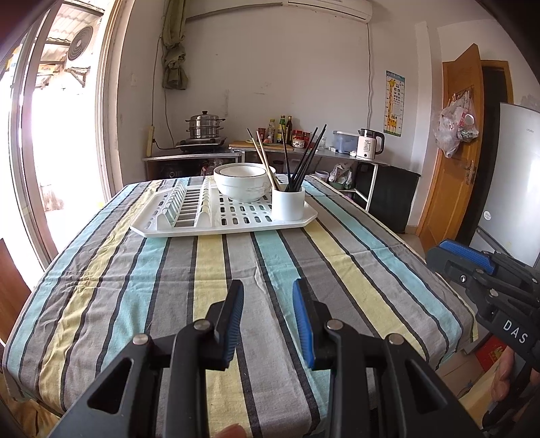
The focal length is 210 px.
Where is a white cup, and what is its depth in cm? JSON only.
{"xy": [288, 204], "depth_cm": 39.7}
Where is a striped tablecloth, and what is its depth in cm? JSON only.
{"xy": [236, 269], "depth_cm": 29.3}
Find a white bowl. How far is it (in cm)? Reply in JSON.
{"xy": [243, 182], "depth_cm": 44.4}
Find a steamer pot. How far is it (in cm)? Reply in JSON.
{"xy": [204, 126], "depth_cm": 132.9}
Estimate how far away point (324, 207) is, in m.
0.523
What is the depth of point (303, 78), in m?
1.417
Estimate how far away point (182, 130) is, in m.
1.594
